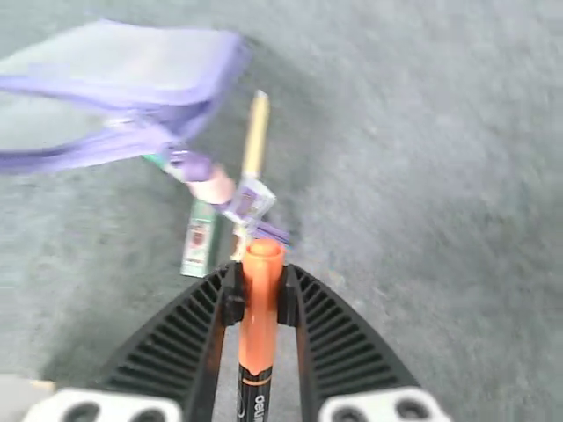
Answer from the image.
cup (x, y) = Not in frame.
